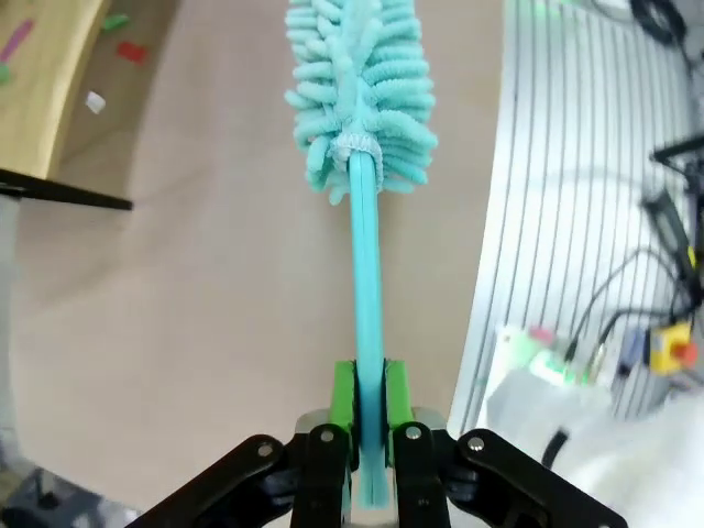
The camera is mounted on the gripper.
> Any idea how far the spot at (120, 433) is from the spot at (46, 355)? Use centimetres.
14.6 cm
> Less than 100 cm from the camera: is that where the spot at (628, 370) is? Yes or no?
Yes
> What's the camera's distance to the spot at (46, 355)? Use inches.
16.0 in
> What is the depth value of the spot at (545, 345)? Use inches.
22.0 in
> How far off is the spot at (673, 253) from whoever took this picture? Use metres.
0.561 m
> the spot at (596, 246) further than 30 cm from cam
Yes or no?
Yes
